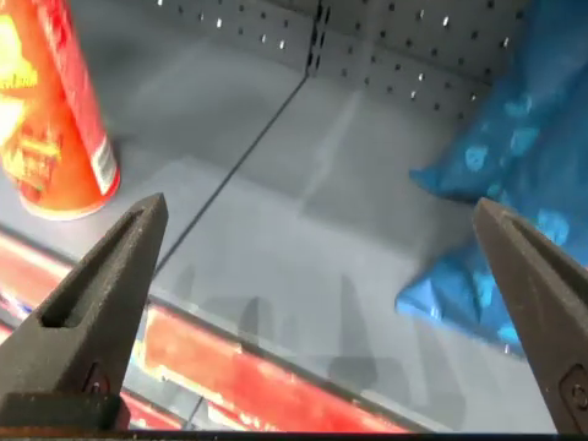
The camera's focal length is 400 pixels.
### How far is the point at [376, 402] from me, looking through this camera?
241 mm

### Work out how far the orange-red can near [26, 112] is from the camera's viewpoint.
217 mm

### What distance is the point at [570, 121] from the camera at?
206 mm

